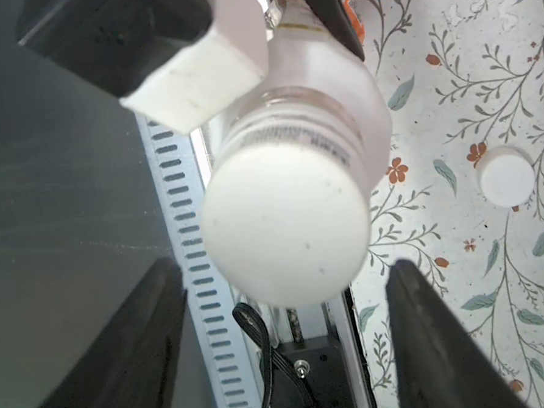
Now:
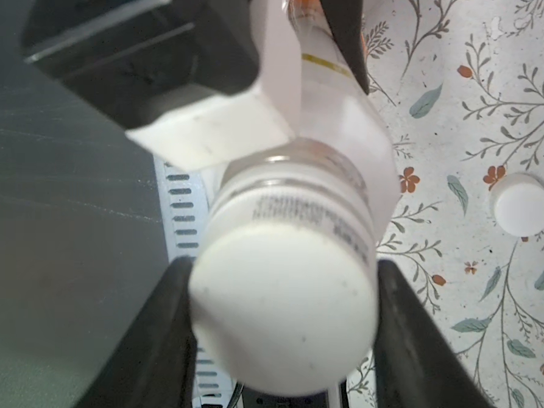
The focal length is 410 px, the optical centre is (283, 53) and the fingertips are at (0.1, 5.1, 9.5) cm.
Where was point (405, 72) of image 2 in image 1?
[378, 69]
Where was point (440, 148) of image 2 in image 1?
[422, 135]
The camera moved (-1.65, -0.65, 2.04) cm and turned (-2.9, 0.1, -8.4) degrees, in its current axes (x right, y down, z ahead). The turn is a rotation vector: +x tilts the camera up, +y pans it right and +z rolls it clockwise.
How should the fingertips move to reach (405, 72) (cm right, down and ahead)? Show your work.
Match in image 1: (378, 69)
Lens distortion: small
Without the rotation = (378, 69) rotated by (2.9, -0.1, 8.4) degrees = (375, 62)
Shift in x = 375 - 405 = -30 px
Pixels from centre = 375 - 283 = 92 px
Depth = (focal length * move right - pixels from centre * move ahead) / shift = (410 * (-1.65) - 92 * 2.04) / (-30) = (-676.5 - 187.68) / (-30) = -864.18 / (-30) = 28.8 cm
Right of the camera = (x - centre x) * depth / focal length = (405 - 283) * 28.8 / 410 = 8.6 cm
Down from the camera = (y - centre y) * depth / focal length = (72 - 53) * 28.8 / 410 = 1.3 cm
From the fingertips = (right, down, depth) - fingertips = (8.6, 1.3, 28.8) - (0.1, 5.1, 9.5) = (8.5, -3.8, 19.3) cm
Is that point where the fingertips would close? no
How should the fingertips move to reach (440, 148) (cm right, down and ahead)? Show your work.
Match in image 1: (422, 135)
Lens distortion: small
Without the rotation = (422, 135) rotated by (2.9, -0.1, 8.4) degrees = (408, 133)
Shift in x = 408 - 440 = -32 px
Pixels from centre = 408 - 283 = 125 px
Depth = (focal length * move right - pixels from centre * move ahead) / shift = (410 * (-1.65) - 125 * 2.04) / (-32) = (-676.5 - 255) / (-32) = -931.5 / (-32) = 29.1 cm
Right of the camera: about 11.2 cm
Down from the camera: about 6.3 cm
From the fingertips = (right, down, depth) - fingertips = (11.2, 6.3, 29.1) - (0.1, 5.1, 9.5) = (11.1, 1.2, 19.6) cm
Is that point where the fingertips would close? no
